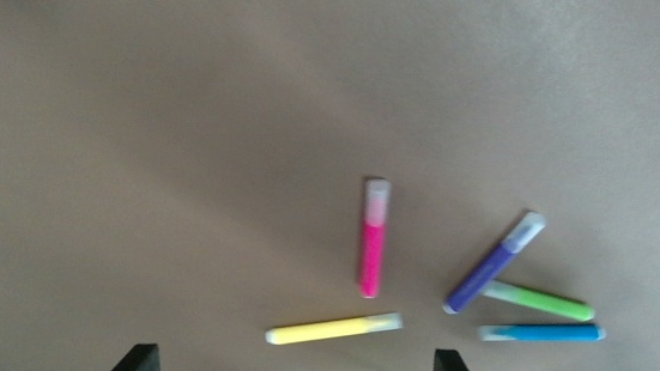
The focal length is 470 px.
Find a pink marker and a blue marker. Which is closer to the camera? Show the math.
Pink marker: at (376, 189), depth ≈ 33.3 cm
Blue marker: at (526, 333), depth ≈ 47.7 cm
Depths: 33.3 < 47.7
Answer: pink marker
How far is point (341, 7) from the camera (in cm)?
24.7
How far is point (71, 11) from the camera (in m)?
0.242
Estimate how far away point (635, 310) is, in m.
0.468
